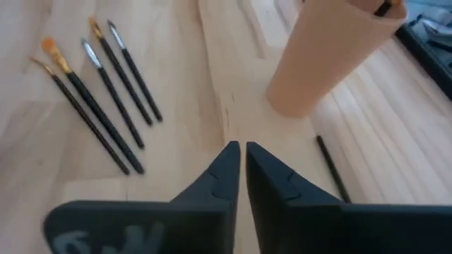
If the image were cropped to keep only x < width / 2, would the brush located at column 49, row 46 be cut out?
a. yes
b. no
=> b.
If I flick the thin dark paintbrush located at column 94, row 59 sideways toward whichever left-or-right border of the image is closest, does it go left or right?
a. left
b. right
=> a.
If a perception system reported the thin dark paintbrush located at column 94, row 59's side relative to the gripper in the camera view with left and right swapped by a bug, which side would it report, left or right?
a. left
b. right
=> b.
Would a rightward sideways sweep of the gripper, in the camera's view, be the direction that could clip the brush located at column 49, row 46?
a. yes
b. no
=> b.
